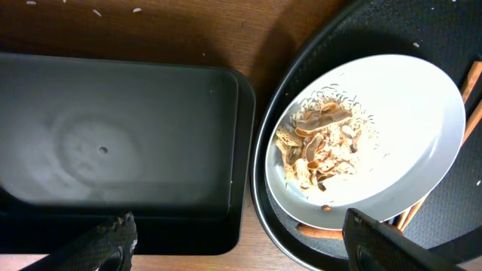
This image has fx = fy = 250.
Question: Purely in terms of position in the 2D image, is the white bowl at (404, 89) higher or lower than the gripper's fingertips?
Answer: In the 2D image, the white bowl at (404, 89) appears higher than the gripper's fingertips.

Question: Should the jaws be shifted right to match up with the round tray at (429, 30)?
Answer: Yes.

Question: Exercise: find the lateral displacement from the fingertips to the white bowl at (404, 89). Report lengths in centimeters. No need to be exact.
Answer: Taken left-right from the claw, the white bowl at (404, 89) is located 15 cm to the right.

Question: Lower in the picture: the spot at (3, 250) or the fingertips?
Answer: The spot at (3, 250) is lower in the picture.

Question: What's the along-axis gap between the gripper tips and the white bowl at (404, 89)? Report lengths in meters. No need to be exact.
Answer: The approach depth from the fingertips to the white bowl at (404, 89) is about 0.15 m.

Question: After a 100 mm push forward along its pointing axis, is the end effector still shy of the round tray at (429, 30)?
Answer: Yes.

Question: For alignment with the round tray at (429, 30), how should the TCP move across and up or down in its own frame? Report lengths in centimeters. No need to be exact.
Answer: To center the round tray at (429, 30) on the tool axis, the gripper moves 16 cm to the right and 6 cm up.

